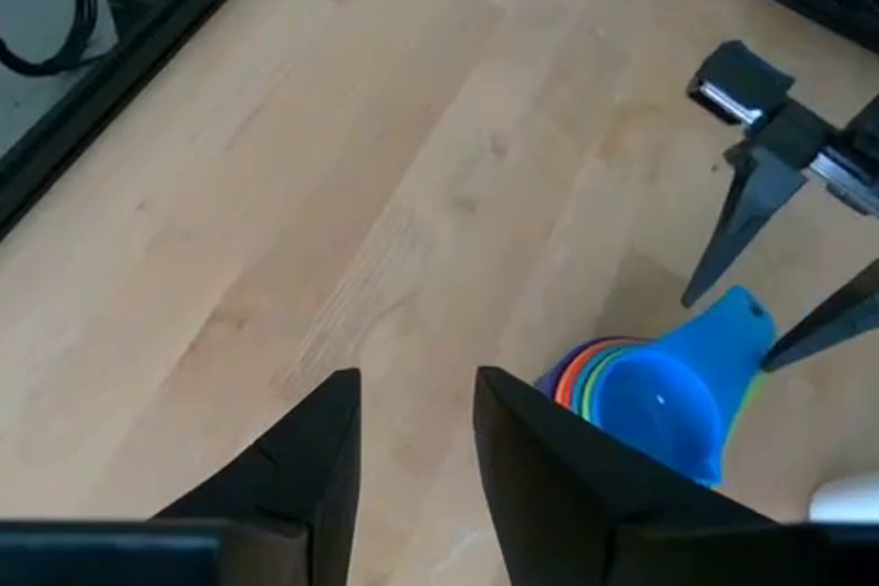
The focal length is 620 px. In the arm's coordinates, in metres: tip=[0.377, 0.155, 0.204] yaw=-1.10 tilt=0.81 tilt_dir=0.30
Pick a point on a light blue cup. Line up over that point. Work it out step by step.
Light blue cup: at (671, 388)
Where the gripper would land: (313, 522)
Offset right in the image ≈ 0.152 m
Offset up in the image ≈ 0.053 m
Image right, in the arm's axes = (cos(yaw), sin(yaw)) = (cos(-1.10), sin(-1.10)) = (0.454, -0.891)
Image up, in the arm's axes = (-sin(yaw), cos(yaw)) = (0.891, 0.454)
Move = offset right · image right + offset up · image up = 0.152 · (0.454, -0.891) + 0.053 · (0.891, 0.454) = (0.116, -0.111) m
Goal = tip + move = (0.377, 0.155) + (0.116, -0.111) = (0.493, 0.044) m
Length of the move = √(0.116² + (-0.111)²) = 0.161 m
Lined up before the move (within 0.02 m)? 0.161 ≥ 0.02, so no
